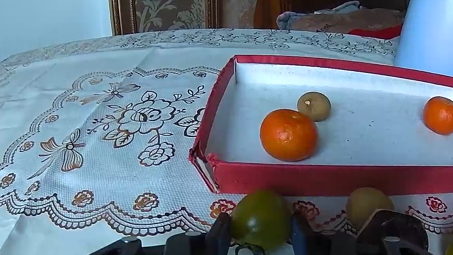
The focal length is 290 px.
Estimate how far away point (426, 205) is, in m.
0.192
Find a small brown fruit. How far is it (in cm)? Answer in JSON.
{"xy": [313, 104], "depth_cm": 26.5}
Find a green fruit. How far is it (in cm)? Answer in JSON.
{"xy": [260, 218], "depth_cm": 14.3}
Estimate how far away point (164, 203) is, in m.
0.186
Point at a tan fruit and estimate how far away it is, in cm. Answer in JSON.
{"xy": [363, 201], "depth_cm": 16.5}
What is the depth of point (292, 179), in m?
0.181
